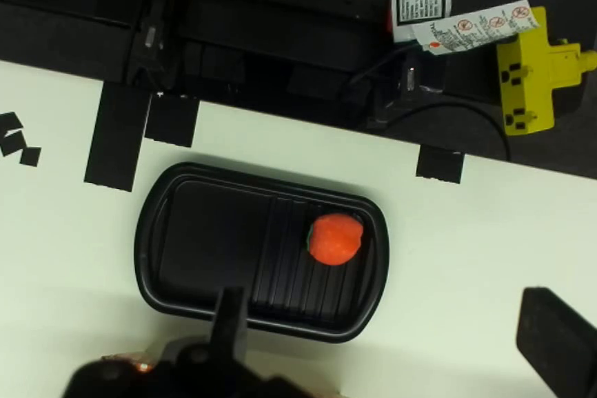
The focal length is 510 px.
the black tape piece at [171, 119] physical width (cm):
5.0
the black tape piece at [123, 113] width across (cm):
5.0
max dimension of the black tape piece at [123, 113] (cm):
10.7
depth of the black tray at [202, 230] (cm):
53.7
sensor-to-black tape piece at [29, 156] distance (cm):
52.9
